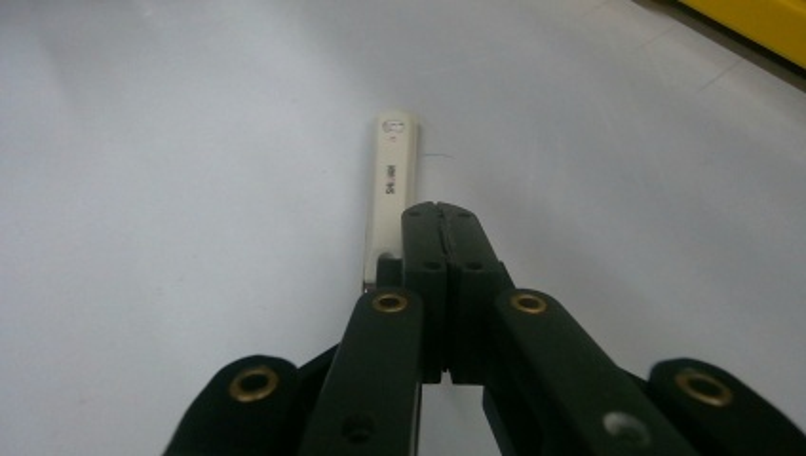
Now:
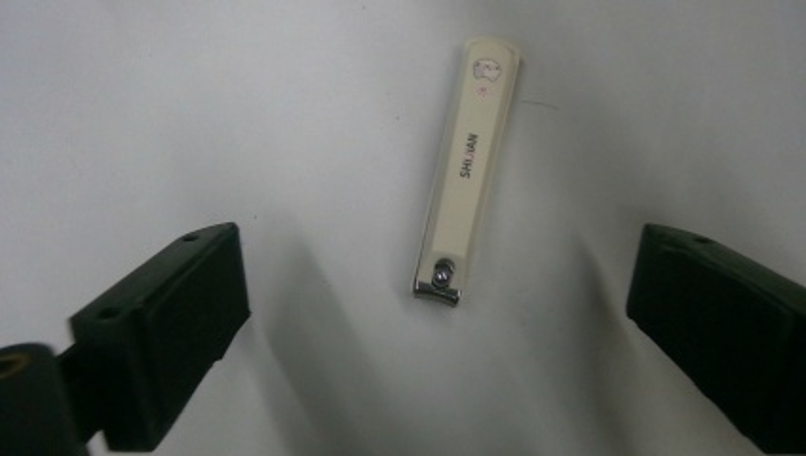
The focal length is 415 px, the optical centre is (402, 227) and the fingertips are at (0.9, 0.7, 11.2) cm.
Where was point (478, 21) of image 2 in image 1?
[383, 103]
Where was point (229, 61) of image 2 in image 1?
[178, 140]
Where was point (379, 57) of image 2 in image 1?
[308, 131]
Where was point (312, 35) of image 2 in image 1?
[253, 119]
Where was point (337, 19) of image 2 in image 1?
[273, 108]
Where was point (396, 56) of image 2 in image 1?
[322, 129]
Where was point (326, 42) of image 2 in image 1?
[264, 123]
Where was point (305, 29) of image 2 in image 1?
[246, 115]
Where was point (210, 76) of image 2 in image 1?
[160, 152]
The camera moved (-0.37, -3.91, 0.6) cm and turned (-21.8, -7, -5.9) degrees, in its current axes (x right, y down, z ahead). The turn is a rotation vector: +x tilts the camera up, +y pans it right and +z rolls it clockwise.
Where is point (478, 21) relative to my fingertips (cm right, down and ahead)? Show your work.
In image 1: (383, 103)
Lens distortion: small
Without the rotation = (383, 103) rotated by (21.8, 7, 5.9) degrees = (461, -102)
Disparity in y = -102 - 21 = -123 px
Pixels from centre = -102 - 227 = -329 px
Depth = (focal length · move down - pixels from centre · move ahead) / disparity = (415 · (-3.91) - (-329) · 0.6) / (-123) = (-1622.65 - (-197.4)) / (-123) = -1425.25 / (-123) = 11.6 cm
Right of the camera = (x - centre x) · depth / focal length = (478 - 402) · 11.6 / 415 = 2.1 cm
Down from the camera = (y - centre y) · depth / focal length = (21 - 227) · 11.6 / 415 = -5.8 cm
Offset = (right, down, depth) - fingertips = (2.1, -5.8, 11.6) - (0.9, 0.7, 11.2) = (1.2, -6.5, 0.4) cm
Between the fingers? no
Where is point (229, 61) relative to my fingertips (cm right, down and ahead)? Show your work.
In image 1: (178, 140)
Lens distortion: small
Without the rotation = (178, 140) rotated by (21.8, 7, 5.9) degrees = (227, -62)
Disparity in y = -62 - 61 = -123 px
Pixels from centre = -62 - 227 = -289 px
Depth = (focal length · move down - pixels from centre · move ahead) / disparity = (415 · (-3.91) - (-289) · 0.6) / (-123) = (-1622.65 - (-173.4)) / (-123) = -1449.25 / (-123) = 11.8 cm
Right of the camera = (x - centre x) · depth / focal length = (229 - 402) · 11.8 / 415 = -4.9 cm
Down from the camera = (y - centre y) · depth / focal length = (61 - 227) · 11.8 / 415 = -4.7 cm
Offset = (right, down, depth) - fingertips = (-4.9, -4.7, 11.8) - (0.9, 0.7, 11.2) = (-5.8, -5.4, 0.6) cm
Between the fingers? no
